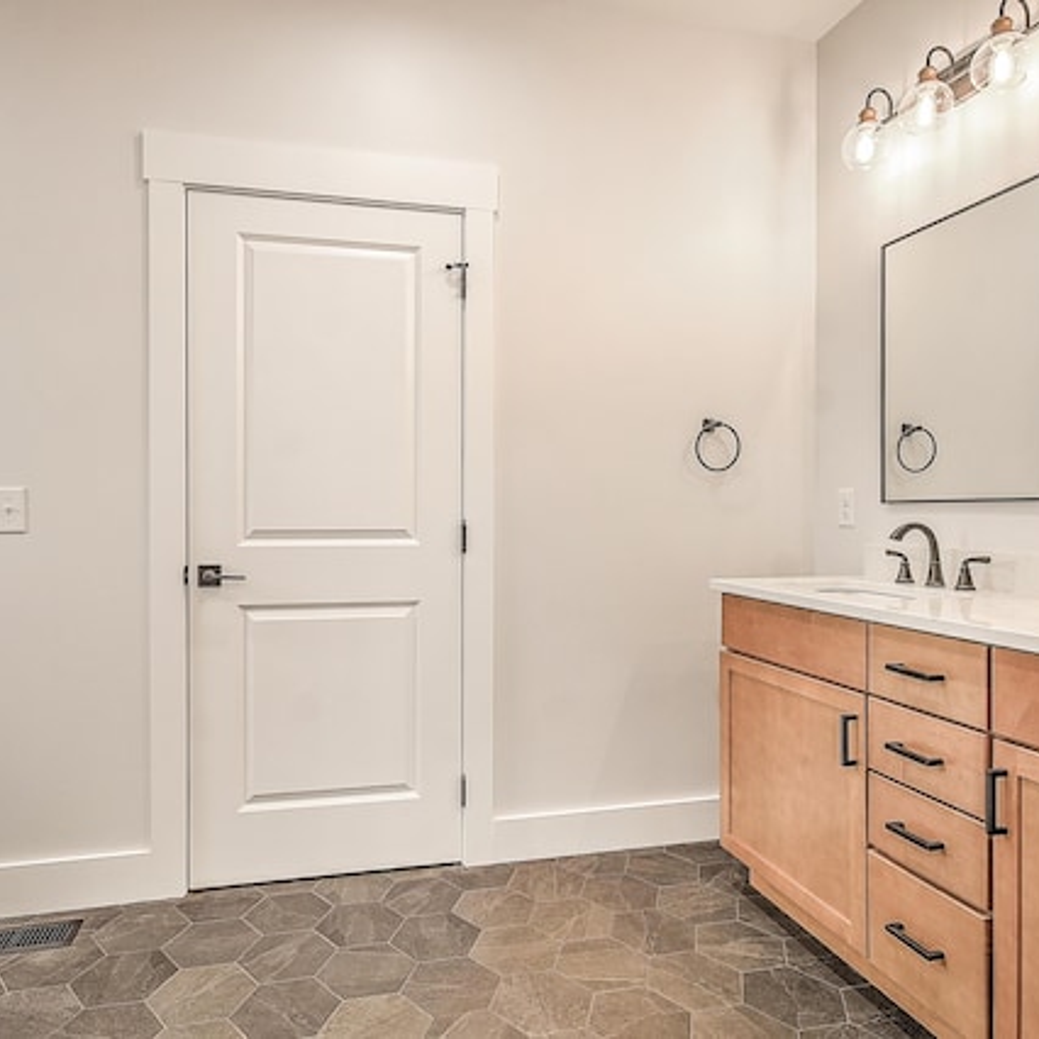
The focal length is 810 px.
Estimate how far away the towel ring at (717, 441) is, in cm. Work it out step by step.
Opposite edges: (716, 418), (716, 474)
Real span ~ 19.2 cm
Span in pixels = 474 - 418 = 56 px
Depth = focal length * real span / span in pixels = 810 * 19.2 / 56 = 277.7 cm
